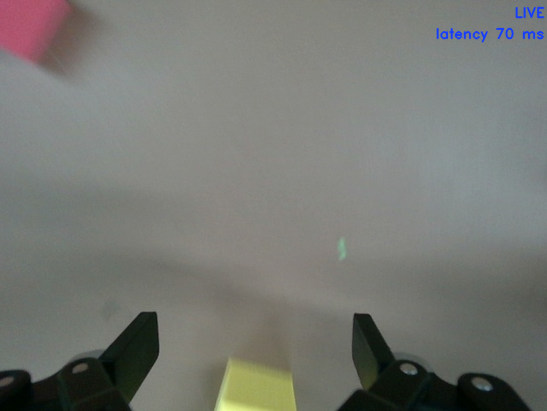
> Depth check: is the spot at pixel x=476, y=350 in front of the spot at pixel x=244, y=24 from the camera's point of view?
No.
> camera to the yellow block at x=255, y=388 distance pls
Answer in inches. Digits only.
11.0
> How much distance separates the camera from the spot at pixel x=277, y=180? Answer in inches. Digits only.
11.4
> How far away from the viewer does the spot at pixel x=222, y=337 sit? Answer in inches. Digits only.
11.9
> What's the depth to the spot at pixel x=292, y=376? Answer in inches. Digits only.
12.2
